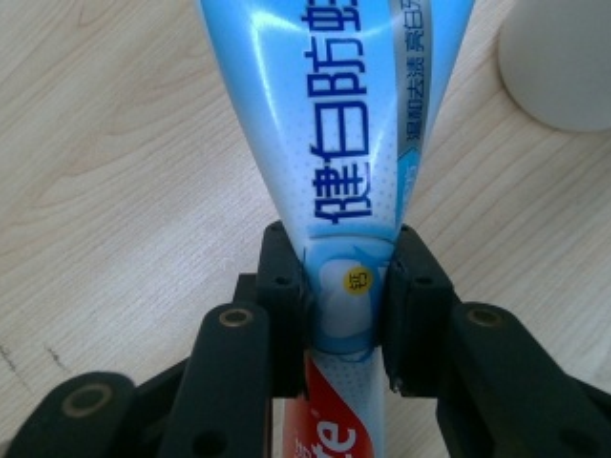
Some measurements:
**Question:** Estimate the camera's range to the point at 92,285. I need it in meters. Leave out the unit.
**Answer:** 0.198

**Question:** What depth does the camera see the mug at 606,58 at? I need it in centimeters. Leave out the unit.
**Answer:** 12.6

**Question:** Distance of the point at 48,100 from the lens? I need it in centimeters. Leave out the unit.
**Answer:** 20.0

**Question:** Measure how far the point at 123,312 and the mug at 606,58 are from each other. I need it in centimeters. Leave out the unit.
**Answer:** 21.2

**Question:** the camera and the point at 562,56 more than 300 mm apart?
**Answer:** No.

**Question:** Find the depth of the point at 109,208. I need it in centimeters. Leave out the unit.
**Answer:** 19.8

